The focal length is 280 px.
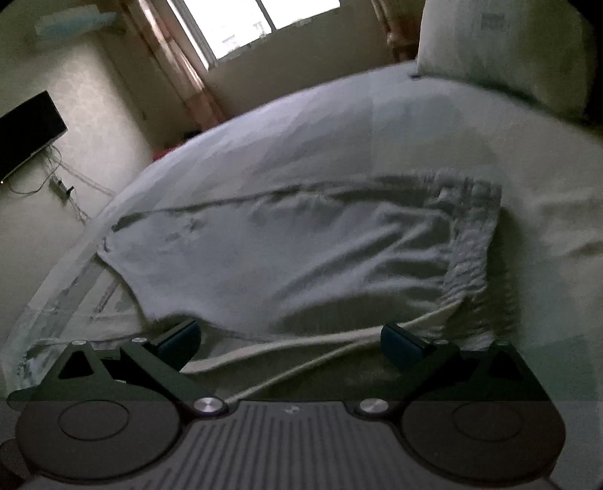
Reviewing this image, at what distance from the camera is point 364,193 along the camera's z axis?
308 mm

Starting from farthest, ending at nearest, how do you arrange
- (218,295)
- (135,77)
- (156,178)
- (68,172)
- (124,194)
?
(135,77) > (68,172) > (124,194) > (156,178) > (218,295)

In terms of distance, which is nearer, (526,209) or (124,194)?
(526,209)

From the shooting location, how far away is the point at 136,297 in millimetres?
385

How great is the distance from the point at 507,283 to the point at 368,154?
29.3 centimetres

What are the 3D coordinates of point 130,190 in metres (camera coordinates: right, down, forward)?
(-0.821, -0.350, 1.206)

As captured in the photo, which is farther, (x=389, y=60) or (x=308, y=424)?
(x=389, y=60)

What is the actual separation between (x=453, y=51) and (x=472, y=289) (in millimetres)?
663

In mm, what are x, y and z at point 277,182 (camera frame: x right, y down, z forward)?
(-28, -122, 431)

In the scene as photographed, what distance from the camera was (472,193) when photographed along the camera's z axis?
8.49 inches

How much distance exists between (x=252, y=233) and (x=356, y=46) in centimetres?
223.1

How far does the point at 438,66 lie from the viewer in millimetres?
563

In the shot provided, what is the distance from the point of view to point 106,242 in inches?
27.16

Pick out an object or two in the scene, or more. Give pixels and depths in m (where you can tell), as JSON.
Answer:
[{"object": "dark screen", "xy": [26, 132]}, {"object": "elastic waistband", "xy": [470, 256], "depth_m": 0.170}, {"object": "window", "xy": [260, 22]}]

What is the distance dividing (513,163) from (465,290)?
0.221 metres

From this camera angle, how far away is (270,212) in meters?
0.370

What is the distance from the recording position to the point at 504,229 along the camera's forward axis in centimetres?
19.6

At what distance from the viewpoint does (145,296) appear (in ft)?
1.192
